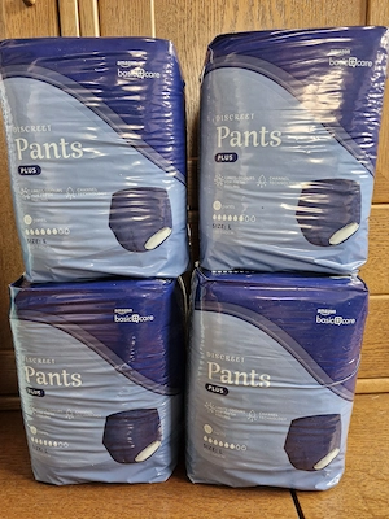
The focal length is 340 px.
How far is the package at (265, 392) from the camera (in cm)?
46.3
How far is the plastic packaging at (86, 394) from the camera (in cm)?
47.9
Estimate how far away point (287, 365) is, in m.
0.395
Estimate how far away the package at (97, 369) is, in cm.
47.9
